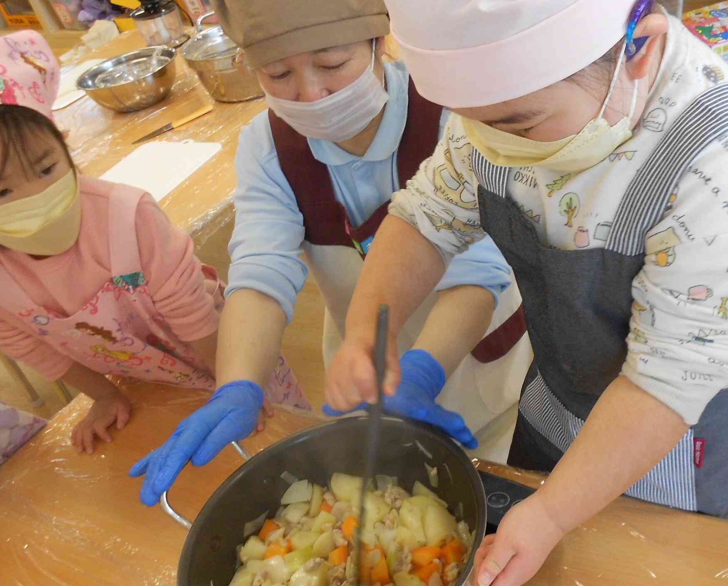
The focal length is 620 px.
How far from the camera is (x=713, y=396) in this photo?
0.55 metres

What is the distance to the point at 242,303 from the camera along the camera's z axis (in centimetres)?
97

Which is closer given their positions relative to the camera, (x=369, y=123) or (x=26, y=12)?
(x=369, y=123)

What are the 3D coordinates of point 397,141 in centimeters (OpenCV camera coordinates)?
(5, -25, 100)

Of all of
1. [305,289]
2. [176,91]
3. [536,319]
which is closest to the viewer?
[536,319]

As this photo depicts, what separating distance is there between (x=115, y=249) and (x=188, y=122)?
0.88 metres

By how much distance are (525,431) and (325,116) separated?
0.59m

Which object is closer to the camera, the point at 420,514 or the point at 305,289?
the point at 420,514

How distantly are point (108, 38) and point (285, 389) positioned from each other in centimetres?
195

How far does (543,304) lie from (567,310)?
0.06 meters

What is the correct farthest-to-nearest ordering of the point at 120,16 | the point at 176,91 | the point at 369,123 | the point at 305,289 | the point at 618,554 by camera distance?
the point at 120,16 > the point at 305,289 > the point at 176,91 > the point at 369,123 > the point at 618,554

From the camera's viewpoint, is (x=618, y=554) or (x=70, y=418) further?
(x=70, y=418)

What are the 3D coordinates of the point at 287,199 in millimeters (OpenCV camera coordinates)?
(-131, -160, 1066)

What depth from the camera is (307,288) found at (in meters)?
2.45

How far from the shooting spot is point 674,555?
2.00 feet

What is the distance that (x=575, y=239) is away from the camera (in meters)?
0.63

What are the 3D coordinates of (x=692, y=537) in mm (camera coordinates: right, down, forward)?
(334, 249, 620)

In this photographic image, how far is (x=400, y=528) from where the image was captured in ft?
2.25

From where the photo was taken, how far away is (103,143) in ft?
5.91

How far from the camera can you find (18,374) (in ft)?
6.73

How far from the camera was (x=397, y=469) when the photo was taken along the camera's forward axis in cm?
72

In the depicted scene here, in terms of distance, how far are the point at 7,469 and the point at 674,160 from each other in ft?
3.32

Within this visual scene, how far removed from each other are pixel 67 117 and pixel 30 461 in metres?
1.36
